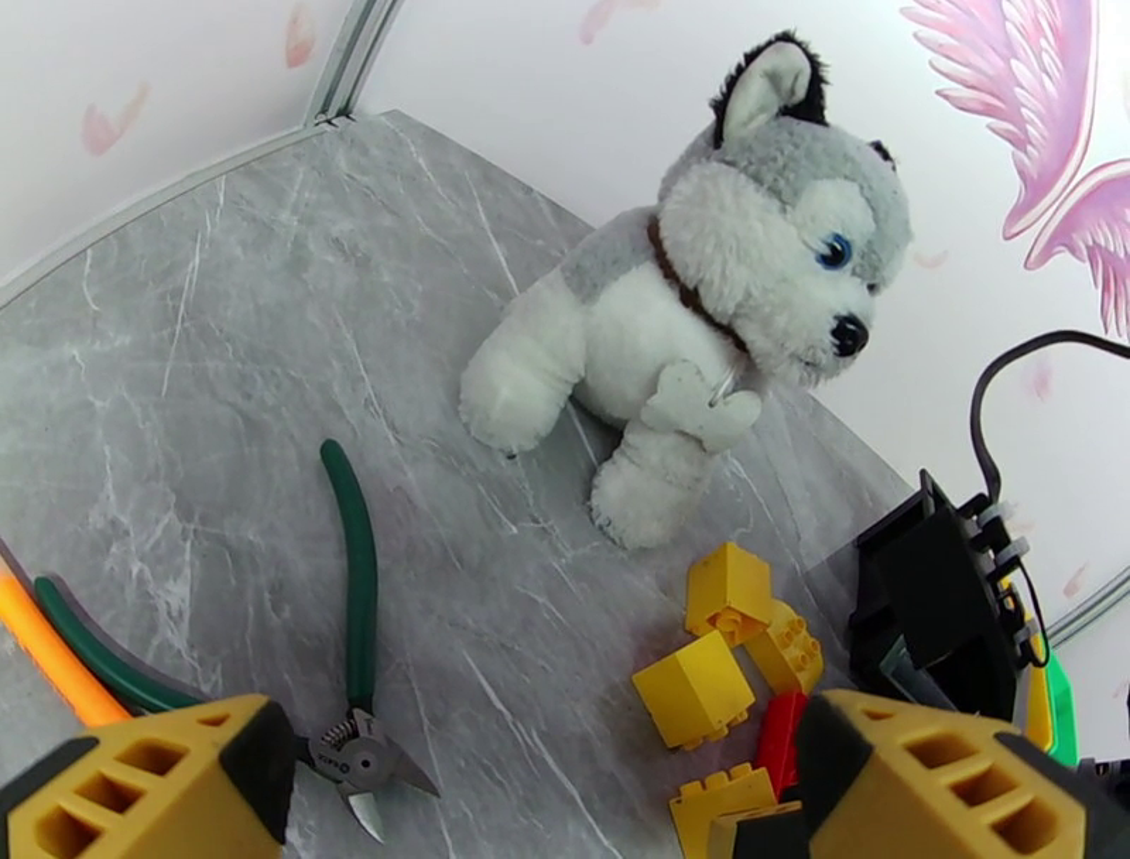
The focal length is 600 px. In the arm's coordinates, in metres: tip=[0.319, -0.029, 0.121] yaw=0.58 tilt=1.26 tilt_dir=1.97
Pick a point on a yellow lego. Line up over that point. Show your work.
Yellow lego: at (697, 692)
Spot straight below the gripper: (386, 791)
Error right in the image: about 0.116 m
Error up in the image: about 0.047 m
Image right, in the arm's axes = (cos(yaw), sin(yaw)) = (cos(0.58), sin(0.58)) = (0.836, 0.548)
Image up, in the arm's axes = (-sin(yaw), cos(yaw)) = (-0.548, 0.836)
Move = error right * image right + error up * image up = 0.116 * (0.836, 0.548) + 0.047 * (-0.548, 0.836) = (0.071, 0.103) m
Target = tip + move = (0.319, -0.029) + (0.071, 0.103) = (0.390, 0.074) m
Length of the move = sqrt(0.071^2 + 0.103^2) = 0.125 m
Lined up to begin with (within 0.02 m)? 0.125 >= 0.02, so no
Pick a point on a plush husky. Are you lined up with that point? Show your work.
Plush husky: at (732, 287)
Spot straight below the gripper: (386, 791)
Error right in the image: about 0.065 m
Error up in the image: about 0.156 m
Image right, in the arm's axes = (cos(yaw), sin(yaw)) = (cos(0.58), sin(0.58)) = (0.836, 0.548)
Image up, in the arm's axes = (-sin(yaw), cos(yaw)) = (-0.548, 0.836)
Move = error right * image right + error up * image up = 0.065 * (0.836, 0.548) + 0.156 * (-0.548, 0.836) = (-0.031, 0.166) m
Target = tip + move = (0.319, -0.029) + (-0.031, 0.166) = (0.288, 0.137) m
Length of the move = sqrt((-0.031)^2 + 0.166^2) = 0.169 m
Lined up (within 0.02 m)? 0.169 >= 0.02, so no
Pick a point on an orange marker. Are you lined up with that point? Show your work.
Orange marker: at (96, 708)
Spot straight below the gripper: (386, 791)
Error right in the image: about -0.097 m
Error up in the image: about -0.002 m
Image right, in the arm's axes = (cos(yaw), sin(yaw)) = (cos(0.58), sin(0.58)) = (0.836, 0.548)
Image up, in the arm's axes = (-sin(yaw), cos(yaw)) = (-0.548, 0.836)
Move = error right * image right + error up * image up = -0.097 * (0.836, 0.548) + (-0.002) * (-0.548, 0.836) = (-0.080, -0.055) m
Target = tip + move = (0.319, -0.029) + (-0.080, -0.055) = (0.239, -0.084) m
Length of the move = sqrt((-0.080)^2 + (-0.055)^2) = 0.097 m
Lined up (within 0.02 m)? 0.097 >= 0.02, so no
